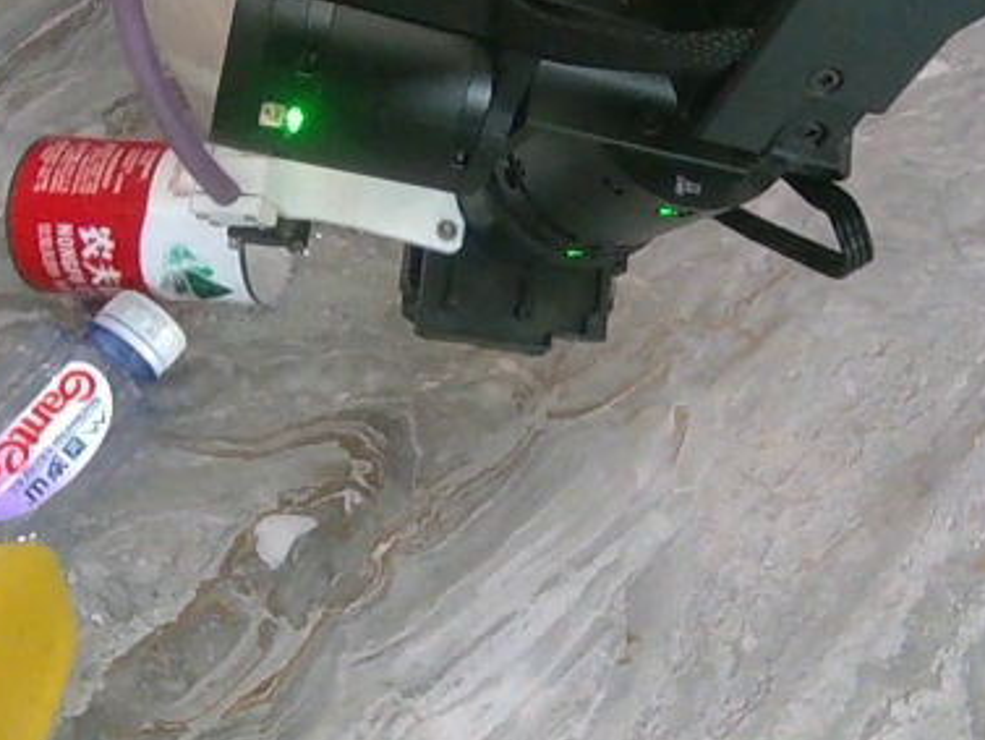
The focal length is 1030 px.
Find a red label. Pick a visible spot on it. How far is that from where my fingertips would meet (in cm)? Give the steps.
Where the fingertips would meet: pixel (578, 604), depth ≈ 9.3 cm
Red label: pixel (77, 189), depth ≈ 37.8 cm
Ahead = object depth - fingertip depth = 37.8 - 9.3 = 28.5 cm
Right of the fingertips ≈ -18.2 cm
Down from the fingertips ≈ -4.6 cm
Straight-line distance = √(ahead² + right² + down²) = √(28.5² + (-18.2)² + (-4.6)²) = 34.1 cm
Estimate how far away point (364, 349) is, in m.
0.41
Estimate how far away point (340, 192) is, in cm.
28.9
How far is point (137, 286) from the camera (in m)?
0.39
